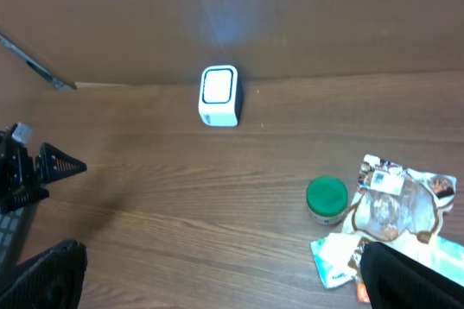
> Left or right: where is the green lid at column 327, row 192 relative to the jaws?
right
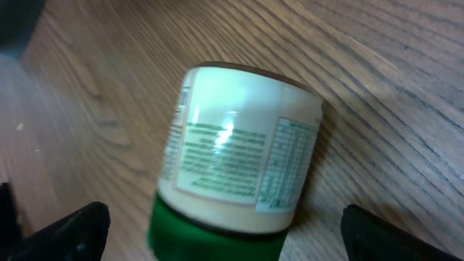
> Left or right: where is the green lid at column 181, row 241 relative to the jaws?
left
